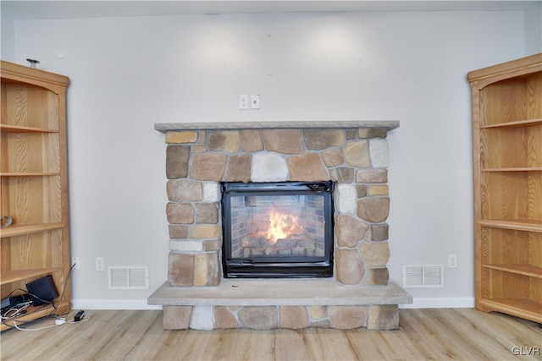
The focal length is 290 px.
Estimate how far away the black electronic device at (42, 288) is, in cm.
221.3
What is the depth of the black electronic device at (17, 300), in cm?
218.0
